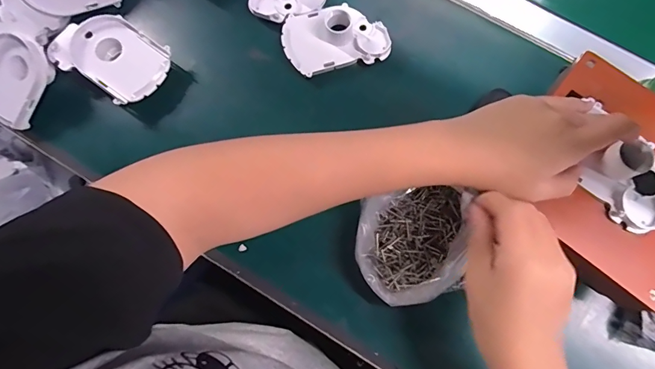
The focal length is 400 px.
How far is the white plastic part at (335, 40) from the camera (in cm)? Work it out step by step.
Edge pixels: (283, 50), (386, 27)
Real span ~ 10.5 cm
Span in pixels = sqrt((386 - 283)**2 + (50 - 27)**2) = 106 px
Distance = focal length * real span / span in pixels = 400 * 10.5 / 106 = 39.6 cm
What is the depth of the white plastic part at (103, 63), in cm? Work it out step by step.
Edge pixels: (65, 27), (158, 86)
Real span ~ 10.8 cm
Span in pixels = sqrt((158 - 65)**2 + (86 - 27)**2) = 110 px
Distance = focal length * real span / span in pixels = 400 * 10.8 / 110 = 39.3 cm
